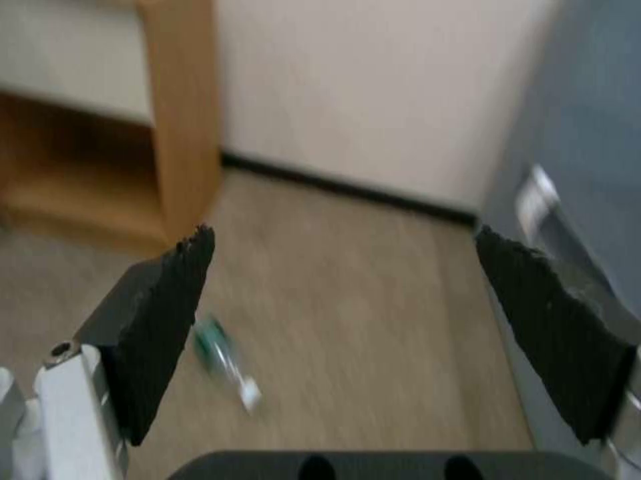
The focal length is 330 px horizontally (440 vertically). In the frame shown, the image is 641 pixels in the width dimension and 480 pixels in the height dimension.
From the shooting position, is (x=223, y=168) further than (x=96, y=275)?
Yes

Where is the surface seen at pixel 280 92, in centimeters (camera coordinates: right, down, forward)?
(-11.8, -31.4, 92.7)

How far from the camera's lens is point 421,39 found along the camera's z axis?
0.827 metres

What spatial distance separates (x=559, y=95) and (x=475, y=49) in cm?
22.0

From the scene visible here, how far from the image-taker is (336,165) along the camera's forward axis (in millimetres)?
1010

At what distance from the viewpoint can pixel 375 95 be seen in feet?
2.964

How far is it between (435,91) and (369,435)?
677mm

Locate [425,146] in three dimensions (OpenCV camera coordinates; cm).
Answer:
(30.2, -20.3, 95.1)

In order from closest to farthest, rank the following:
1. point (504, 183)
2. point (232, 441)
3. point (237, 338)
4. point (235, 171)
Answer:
point (232, 441) → point (237, 338) → point (504, 183) → point (235, 171)

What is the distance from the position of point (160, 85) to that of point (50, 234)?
0.420 m

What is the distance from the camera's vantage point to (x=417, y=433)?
589mm

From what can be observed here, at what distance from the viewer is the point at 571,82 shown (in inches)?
26.56

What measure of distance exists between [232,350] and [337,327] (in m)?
0.232

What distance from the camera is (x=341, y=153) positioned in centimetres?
99.2

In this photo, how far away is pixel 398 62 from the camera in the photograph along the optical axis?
858 millimetres

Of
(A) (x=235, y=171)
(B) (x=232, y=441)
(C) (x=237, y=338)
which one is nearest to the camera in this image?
(B) (x=232, y=441)

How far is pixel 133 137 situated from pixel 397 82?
76.0 centimetres

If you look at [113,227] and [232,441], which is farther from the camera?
[113,227]

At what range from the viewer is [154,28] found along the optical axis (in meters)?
0.554

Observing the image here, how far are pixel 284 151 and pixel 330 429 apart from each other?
2.118 feet

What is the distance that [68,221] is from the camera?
72.6 centimetres

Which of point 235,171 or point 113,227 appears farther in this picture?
point 235,171

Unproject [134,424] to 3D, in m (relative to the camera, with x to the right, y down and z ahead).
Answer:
(-0.044, 0.032, 0.075)
